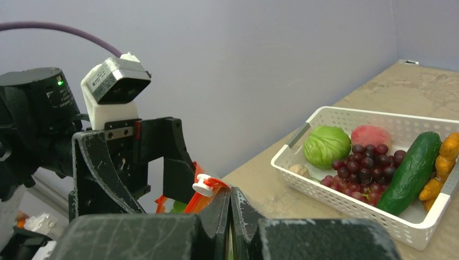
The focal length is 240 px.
which farther the white slider at (201, 188) vs the green cabbage at (327, 143): The green cabbage.
gripper opening for the green cabbage at (327, 143): 9.9 cm.
